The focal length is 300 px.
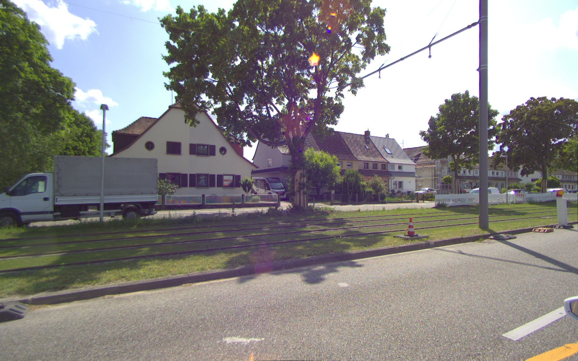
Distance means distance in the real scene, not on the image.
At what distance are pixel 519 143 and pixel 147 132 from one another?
39839mm

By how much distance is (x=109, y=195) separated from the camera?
1259cm

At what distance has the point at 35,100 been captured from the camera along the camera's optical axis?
36.7ft

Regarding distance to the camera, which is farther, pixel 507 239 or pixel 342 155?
pixel 342 155

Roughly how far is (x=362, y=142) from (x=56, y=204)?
4306 cm

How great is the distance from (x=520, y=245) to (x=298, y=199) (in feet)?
37.4

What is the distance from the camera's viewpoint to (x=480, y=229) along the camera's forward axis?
33.0 ft

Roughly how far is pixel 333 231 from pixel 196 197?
755 inches

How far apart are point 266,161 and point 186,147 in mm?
14869

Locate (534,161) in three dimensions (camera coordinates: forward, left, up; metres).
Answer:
(36.02, -29.59, 2.43)

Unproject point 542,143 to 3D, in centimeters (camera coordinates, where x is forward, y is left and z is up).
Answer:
(3586, -3038, 463)

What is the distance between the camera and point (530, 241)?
858 cm

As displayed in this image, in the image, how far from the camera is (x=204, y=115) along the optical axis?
2853 cm

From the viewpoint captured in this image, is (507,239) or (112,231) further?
(112,231)

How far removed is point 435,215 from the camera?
1596 centimetres

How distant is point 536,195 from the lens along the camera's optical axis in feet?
109

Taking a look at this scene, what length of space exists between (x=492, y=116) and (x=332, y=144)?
70.6 feet

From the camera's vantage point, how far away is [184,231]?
10.1m

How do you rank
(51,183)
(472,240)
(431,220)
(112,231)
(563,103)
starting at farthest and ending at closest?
(563,103) → (431,220) → (51,183) → (112,231) → (472,240)

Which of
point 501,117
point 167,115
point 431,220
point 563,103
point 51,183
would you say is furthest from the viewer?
point 501,117

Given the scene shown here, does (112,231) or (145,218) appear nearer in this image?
(112,231)

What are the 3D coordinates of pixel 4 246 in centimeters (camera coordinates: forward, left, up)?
(750, 725, -155)

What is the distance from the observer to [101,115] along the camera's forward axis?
1164cm
